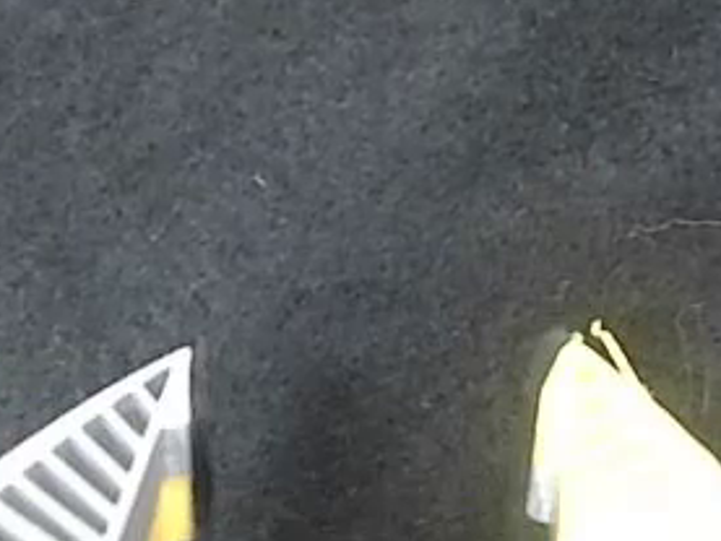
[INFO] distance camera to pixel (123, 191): 14.7 cm
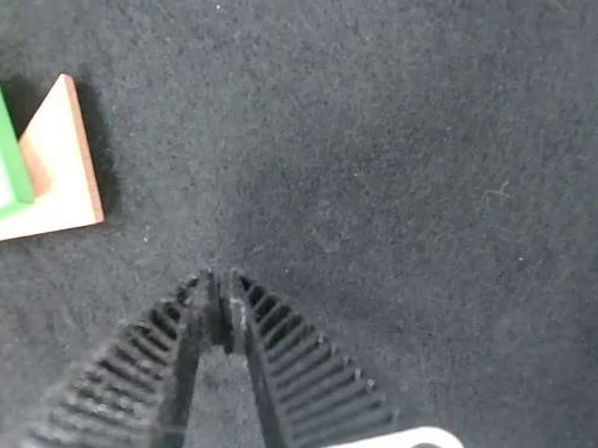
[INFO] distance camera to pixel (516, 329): 13.7 cm
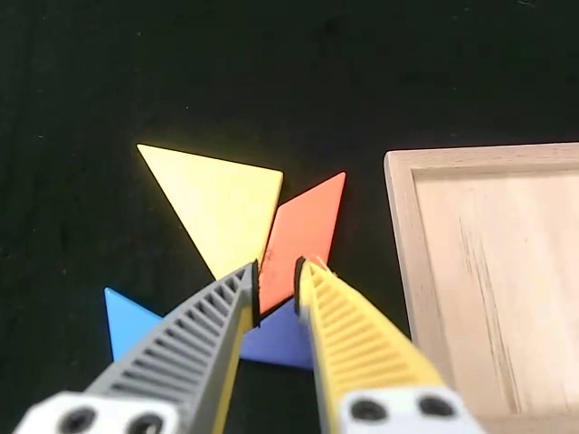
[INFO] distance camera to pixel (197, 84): 21.1 cm
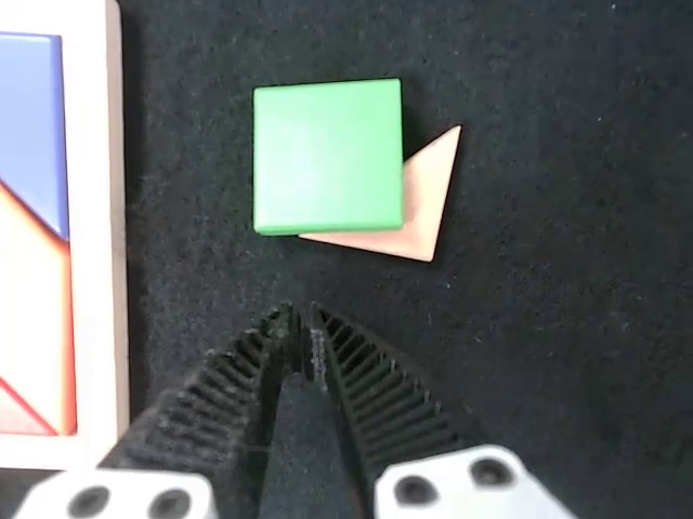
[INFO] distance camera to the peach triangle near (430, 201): 12.2 cm
